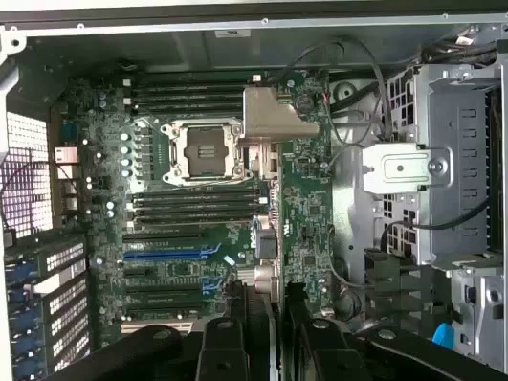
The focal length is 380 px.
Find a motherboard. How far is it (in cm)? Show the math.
Pixel: (178, 219)
Endpoints: (71, 210), (331, 206)
Size in pixels = √((331 - 71)² + (210 - 206)²) = 260 px
Real size ≈ 29.5 cm
Depth = focal length × real size / size in pixels = 380 × 29.5 / 260 = 43.1 cm
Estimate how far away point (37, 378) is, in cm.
32.1
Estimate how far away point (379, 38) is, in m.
0.331
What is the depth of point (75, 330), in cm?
39.2
